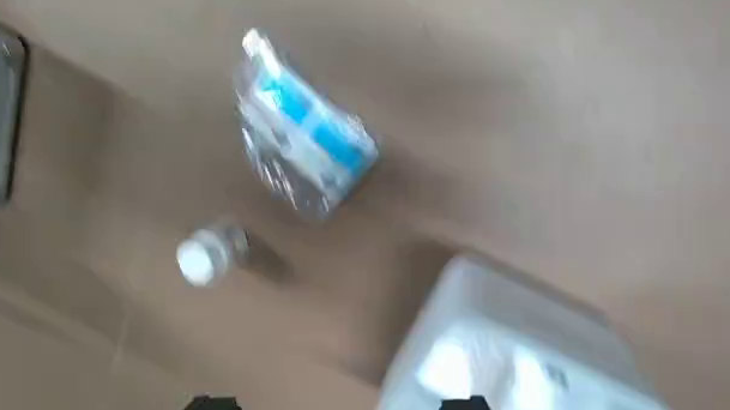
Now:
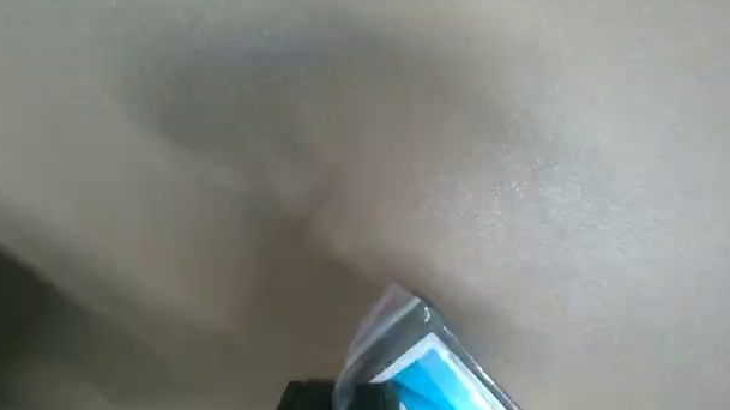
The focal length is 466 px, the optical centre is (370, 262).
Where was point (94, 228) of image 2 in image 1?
[120, 46]
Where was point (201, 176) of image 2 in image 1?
[156, 7]
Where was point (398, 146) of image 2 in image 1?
out of view
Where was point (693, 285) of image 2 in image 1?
out of view
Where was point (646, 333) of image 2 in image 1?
[363, 31]
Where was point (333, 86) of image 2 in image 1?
out of view
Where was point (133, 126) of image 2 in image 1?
out of view
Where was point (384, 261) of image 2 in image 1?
[238, 27]
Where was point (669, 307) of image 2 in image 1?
[368, 14]
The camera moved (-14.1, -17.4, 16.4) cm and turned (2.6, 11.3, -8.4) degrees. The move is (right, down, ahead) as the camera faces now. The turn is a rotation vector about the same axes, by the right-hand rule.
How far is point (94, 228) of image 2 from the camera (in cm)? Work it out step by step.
In image 1: (120, 46)
Lens distortion: small
With the camera's turn undone = (120, 46) rotated by (-2.6, -11.3, 8.4) degrees = (33, 0)
Parallax in y = 0 - 228 = -228 px
Pixels from centre = 0 - 262 = -262 px
Depth = (focal length * move down - pixels from centre * move ahead) / parallax = (466 * (-17.4) - (-262) * 16.4) / (-228) = (-8108.4 - (-4296.8)) / (-228) = -3811.6 / (-228) = 16.7 cm
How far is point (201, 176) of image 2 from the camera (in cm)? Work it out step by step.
In image 1: (156, 7)
Lens distortion: small
With the camera's turn undone = (156, 7) rotated by (-2.6, -11.3, 8.4) degrees = (84, -30)
Parallax in y = -30 - 176 = -206 px
Pixels from centre = -30 - 262 = -292 px
Depth = (focal length * move down - pixels from centre * move ahead) / parallax = (466 * (-17.4) - (-292) * 16.4) / (-206) = (-8108.4 - (-4788.8)) / (-206) = -3319.6 / (-206) = 16.1 cm
